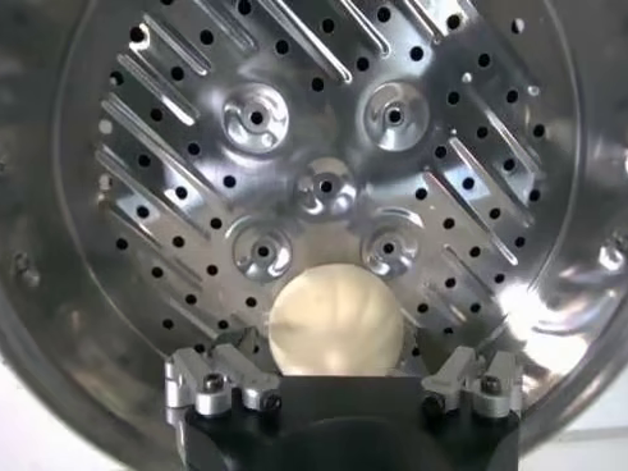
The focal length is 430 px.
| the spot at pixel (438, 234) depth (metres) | 0.244 |
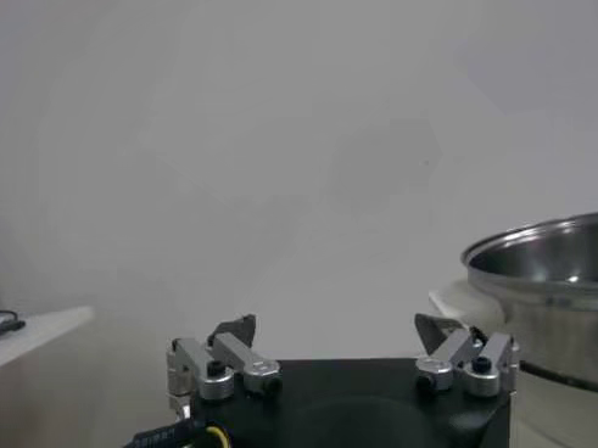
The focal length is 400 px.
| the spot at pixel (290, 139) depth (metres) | 0.671 |
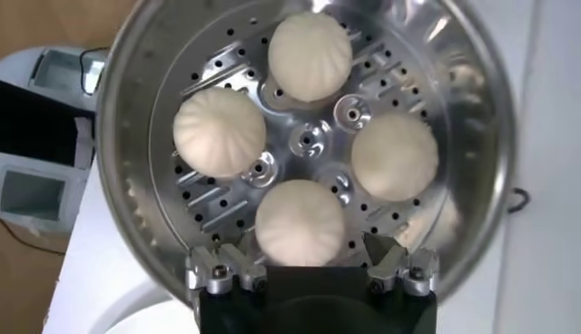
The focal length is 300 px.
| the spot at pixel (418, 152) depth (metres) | 0.239 |
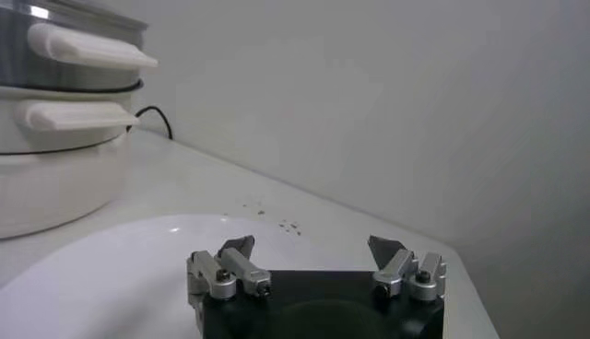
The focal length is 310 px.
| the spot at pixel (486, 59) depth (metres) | 0.467 |
